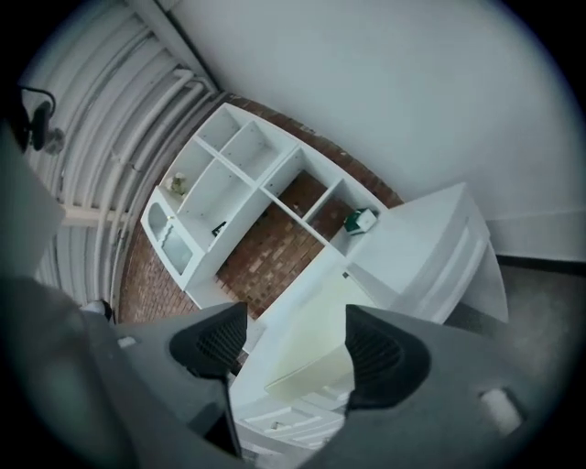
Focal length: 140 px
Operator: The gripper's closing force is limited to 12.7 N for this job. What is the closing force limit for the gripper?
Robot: 12.7 N
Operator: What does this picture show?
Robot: A wide, round camera view past two dark gripper fingers shows a white shelving unit with open compartments, with brick and a pale wall behind it.
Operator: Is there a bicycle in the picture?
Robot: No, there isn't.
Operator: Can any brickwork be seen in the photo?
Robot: Yes, reddish-brown brick shows through and around the white unit.
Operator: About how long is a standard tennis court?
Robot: A standard tennis court is about 23.8 metres (78 feet) long.
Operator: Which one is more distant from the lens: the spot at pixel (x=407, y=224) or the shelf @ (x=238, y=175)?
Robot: shelf @ (x=238, y=175)
